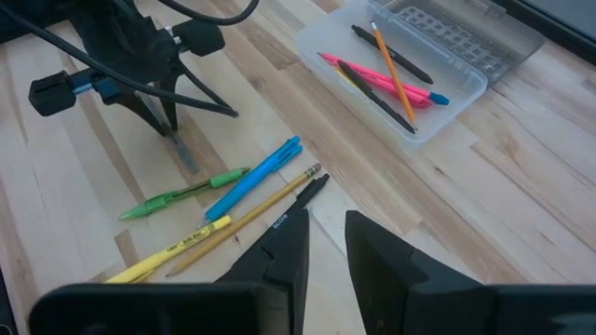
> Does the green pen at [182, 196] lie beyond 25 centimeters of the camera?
yes
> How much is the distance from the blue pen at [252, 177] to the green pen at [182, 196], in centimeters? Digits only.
7.8
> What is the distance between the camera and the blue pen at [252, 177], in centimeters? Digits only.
32.5
